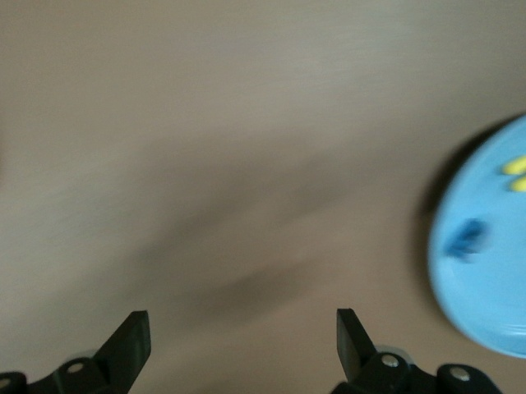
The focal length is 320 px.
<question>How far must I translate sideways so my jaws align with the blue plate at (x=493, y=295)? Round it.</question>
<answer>20 cm to the right.</answer>
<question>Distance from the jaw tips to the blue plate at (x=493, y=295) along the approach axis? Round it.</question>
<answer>9 cm.</answer>
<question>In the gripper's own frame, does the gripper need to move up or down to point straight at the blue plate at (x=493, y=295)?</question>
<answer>Down.</answer>
